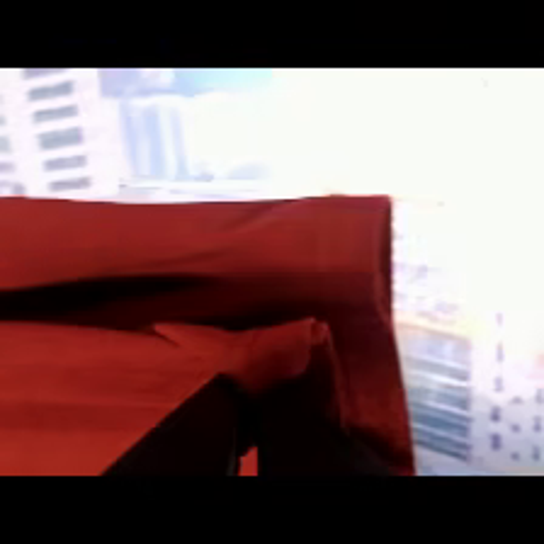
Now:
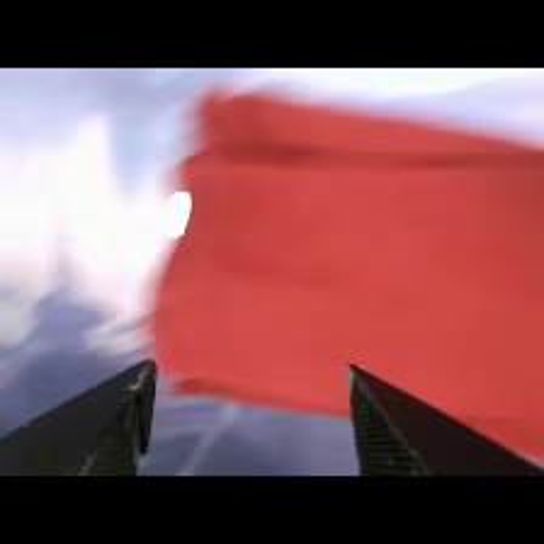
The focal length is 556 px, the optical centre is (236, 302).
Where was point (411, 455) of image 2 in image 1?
on the gripper
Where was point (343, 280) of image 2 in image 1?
out of view
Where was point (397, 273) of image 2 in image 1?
out of view
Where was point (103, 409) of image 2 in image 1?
on the gripper
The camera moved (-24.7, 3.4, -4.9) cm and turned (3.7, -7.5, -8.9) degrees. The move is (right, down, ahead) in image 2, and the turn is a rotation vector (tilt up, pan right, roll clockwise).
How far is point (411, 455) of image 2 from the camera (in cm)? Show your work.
Match in image 1: it moves with the camera, so can't triangulate
Depth by eye ≈ 15.1 cm
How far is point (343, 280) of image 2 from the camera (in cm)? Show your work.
Match in image 1: out of view, so can't triangulate
Depth by eye ≈ 39.2 cm
